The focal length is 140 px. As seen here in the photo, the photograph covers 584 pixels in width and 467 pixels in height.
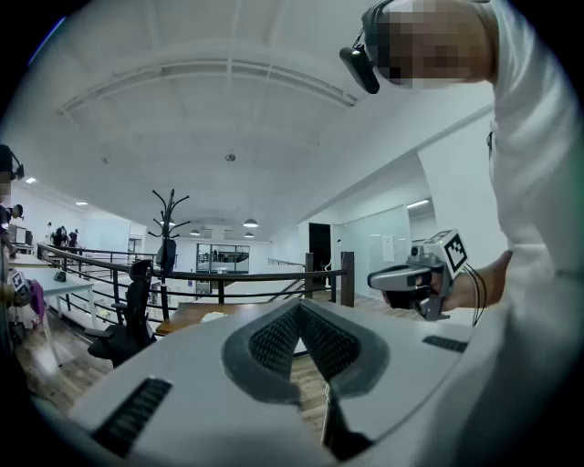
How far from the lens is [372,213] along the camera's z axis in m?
3.688

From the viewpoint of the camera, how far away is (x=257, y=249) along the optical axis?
24.693 ft

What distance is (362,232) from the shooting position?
4.023m

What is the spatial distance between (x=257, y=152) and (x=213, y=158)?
46.12 inches

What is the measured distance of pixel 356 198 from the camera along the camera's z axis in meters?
4.123

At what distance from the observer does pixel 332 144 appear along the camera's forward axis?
2.199 meters

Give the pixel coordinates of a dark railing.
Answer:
[238, 273]

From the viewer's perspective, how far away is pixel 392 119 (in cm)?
107.7

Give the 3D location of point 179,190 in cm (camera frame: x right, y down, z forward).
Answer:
(-423.8, -161.0, 403.8)

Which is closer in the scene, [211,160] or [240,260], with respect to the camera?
[211,160]

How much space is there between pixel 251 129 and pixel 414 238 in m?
4.771

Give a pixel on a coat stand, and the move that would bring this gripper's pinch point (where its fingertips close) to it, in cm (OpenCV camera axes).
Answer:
(166,226), offset (-102.3, -11.2, 74.3)

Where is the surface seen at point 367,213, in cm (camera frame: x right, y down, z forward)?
(218.3, -61.4, 388.1)

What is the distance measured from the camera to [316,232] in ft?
15.710

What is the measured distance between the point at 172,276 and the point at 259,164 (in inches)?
127.73

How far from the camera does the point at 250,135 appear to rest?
2419 mm

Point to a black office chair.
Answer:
[133, 314]

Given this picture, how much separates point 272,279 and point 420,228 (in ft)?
13.933

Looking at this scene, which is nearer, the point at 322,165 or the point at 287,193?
the point at 322,165
